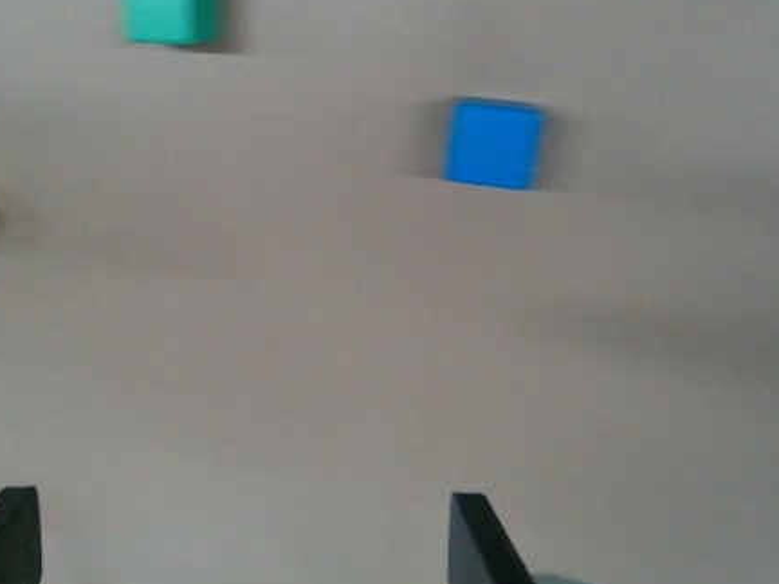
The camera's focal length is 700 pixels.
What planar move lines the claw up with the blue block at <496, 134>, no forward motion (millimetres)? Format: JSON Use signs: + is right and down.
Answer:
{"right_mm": 135, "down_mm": -101}
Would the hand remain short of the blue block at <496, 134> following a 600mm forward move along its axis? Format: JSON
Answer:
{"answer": false}
